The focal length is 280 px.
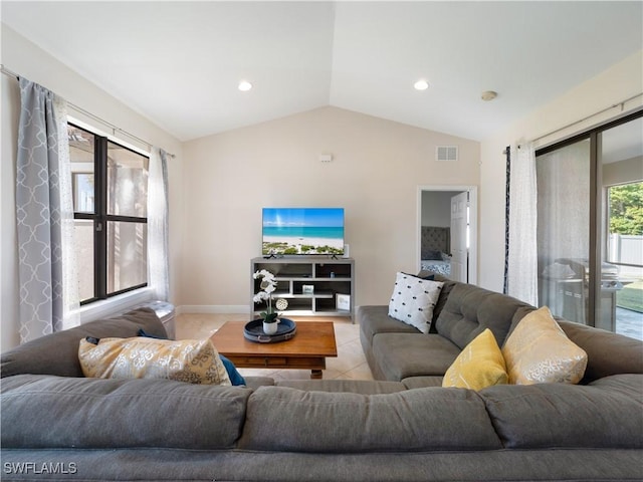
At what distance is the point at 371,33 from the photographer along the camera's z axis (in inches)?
95.6

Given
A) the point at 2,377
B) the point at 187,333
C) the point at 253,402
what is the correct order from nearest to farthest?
the point at 253,402 → the point at 2,377 → the point at 187,333

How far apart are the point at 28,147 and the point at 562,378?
10.4 ft

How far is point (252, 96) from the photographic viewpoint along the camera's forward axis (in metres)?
3.40

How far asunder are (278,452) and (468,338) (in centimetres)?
159

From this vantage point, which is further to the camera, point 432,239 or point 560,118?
point 432,239

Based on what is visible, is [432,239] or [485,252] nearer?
[485,252]

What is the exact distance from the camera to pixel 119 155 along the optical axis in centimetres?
309

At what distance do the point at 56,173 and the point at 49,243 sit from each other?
51cm

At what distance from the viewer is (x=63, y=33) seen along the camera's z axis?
6.56 feet

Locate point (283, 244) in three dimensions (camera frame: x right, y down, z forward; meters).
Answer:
(-0.53, 0.05, 4.00)

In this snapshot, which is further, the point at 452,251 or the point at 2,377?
the point at 452,251

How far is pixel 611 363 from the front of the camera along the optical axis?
3.39 feet

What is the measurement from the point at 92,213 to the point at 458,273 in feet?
15.9

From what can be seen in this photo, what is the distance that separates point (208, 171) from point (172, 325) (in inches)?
88.4

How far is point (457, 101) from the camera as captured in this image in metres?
3.26

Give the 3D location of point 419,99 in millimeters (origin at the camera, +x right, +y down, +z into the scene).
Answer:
(1171, -1688, 3396)

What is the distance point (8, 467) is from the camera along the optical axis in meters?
0.59

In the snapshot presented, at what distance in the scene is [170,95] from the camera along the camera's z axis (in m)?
3.01

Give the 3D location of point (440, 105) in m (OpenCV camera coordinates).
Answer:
(1.44, -1.63, 3.43)

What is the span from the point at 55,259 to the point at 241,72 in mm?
2295

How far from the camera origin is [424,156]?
4191 mm

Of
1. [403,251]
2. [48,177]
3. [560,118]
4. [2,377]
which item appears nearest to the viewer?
[2,377]
